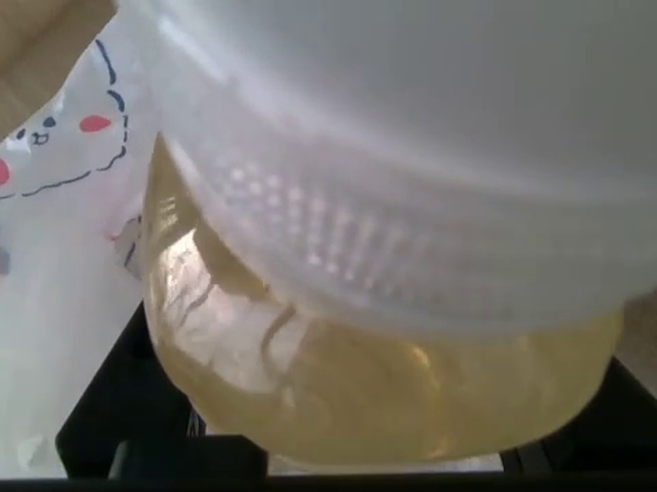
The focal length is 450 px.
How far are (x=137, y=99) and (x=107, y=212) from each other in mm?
59

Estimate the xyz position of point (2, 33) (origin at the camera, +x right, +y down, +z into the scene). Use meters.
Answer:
(-0.313, -0.205, 0.402)

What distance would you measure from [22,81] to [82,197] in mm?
306

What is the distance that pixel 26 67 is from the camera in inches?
15.66

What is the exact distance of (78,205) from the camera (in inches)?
7.16

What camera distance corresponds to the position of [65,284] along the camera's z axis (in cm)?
20.0

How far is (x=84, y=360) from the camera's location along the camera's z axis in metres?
0.211

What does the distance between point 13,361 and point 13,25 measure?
15.04 inches

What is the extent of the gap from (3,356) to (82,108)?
11.2cm

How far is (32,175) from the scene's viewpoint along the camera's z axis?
163mm

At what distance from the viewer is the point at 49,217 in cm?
17.9

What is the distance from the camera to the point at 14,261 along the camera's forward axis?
0.588 feet

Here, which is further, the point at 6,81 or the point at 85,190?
the point at 6,81

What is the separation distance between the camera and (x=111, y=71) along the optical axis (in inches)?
6.02

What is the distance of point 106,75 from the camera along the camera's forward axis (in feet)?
0.503

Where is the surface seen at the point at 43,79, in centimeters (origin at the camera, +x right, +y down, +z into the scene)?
(-25.7, -15.0, 38.1)

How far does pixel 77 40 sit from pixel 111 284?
294 mm

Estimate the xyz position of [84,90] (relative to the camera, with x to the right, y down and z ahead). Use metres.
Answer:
(-0.089, -0.056, 0.155)

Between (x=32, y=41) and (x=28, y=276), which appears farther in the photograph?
(x=32, y=41)
